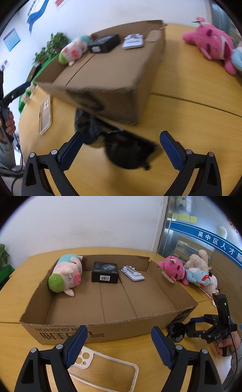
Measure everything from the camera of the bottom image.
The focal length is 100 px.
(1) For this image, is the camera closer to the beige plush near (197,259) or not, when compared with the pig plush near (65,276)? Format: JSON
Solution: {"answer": false}
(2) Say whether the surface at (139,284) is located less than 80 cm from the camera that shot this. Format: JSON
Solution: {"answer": true}
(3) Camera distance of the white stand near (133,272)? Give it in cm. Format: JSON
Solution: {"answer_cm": 41.2}
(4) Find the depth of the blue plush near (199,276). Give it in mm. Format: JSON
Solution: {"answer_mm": 411}
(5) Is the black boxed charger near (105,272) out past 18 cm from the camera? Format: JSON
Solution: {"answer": true}
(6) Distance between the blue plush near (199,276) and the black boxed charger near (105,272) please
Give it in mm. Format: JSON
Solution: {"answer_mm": 481}
